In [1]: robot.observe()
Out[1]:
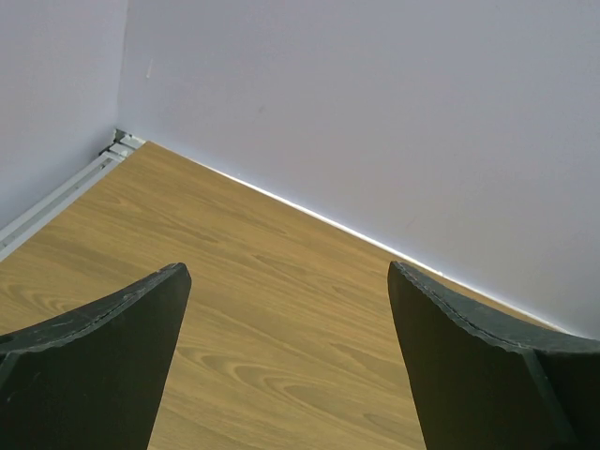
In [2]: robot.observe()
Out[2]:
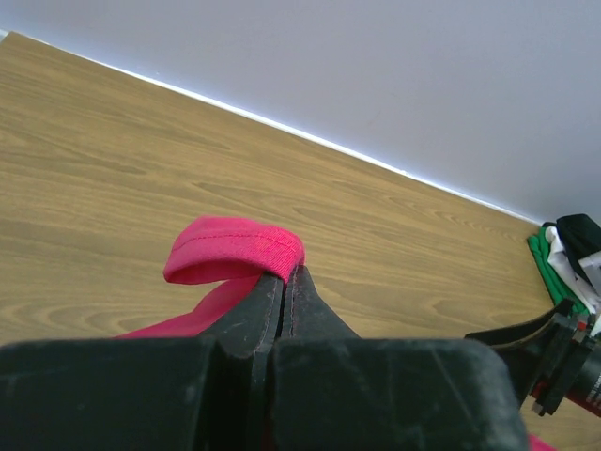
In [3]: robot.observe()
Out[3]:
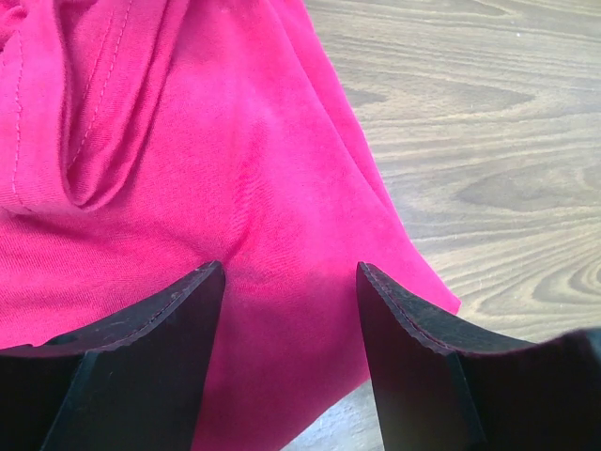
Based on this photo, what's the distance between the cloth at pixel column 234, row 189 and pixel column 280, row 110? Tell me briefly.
Looks like 40 mm.
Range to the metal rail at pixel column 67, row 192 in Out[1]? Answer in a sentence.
It's 476 mm away.
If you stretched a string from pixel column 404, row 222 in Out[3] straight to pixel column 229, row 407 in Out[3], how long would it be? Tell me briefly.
Approximately 125 mm.
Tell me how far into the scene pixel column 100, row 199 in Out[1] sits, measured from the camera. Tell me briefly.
Estimated at 464 mm.
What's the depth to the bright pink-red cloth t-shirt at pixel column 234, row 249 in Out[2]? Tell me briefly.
Roughly 135 mm.
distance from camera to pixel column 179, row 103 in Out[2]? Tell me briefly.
465 mm.
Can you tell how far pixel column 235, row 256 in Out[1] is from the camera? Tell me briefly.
About 490 mm.
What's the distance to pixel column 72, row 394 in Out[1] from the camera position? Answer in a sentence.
That's 75 mm.
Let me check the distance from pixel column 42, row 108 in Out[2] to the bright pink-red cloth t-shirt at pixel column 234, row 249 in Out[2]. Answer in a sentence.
My estimate is 366 mm.
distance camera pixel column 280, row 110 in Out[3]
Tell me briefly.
151 mm from the camera.
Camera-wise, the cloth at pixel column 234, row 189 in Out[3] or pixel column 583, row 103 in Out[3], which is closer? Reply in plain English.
Should be the cloth at pixel column 234, row 189 in Out[3].
